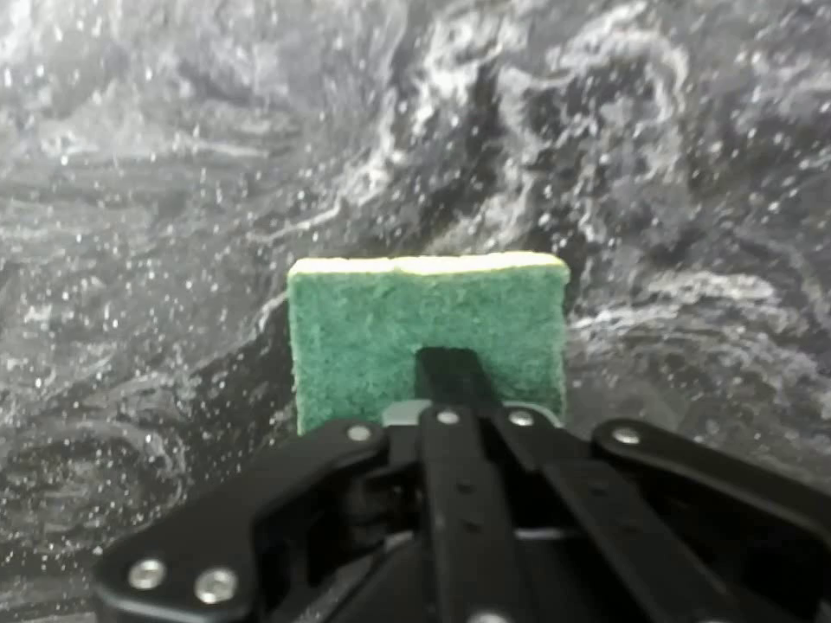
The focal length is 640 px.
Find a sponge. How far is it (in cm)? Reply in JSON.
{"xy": [357, 338], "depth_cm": 16.6}
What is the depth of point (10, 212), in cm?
17.7
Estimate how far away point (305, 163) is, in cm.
16.6
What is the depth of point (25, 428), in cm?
20.1
